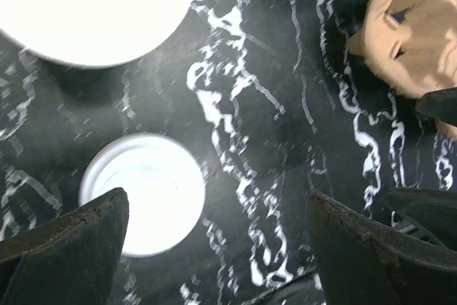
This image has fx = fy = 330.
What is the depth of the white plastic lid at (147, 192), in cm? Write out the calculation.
Real size ≈ 9.1 cm
Edge pixels: (107, 146), (185, 236)
Apparent size = √((185 - 107)² + (236 - 146)²) = 119 px
Depth = focal length × real size / apparent size = 330 × 9.1 / 119 = 25.2 cm
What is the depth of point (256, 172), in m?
0.286
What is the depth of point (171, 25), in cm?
13.9
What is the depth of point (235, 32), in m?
0.264
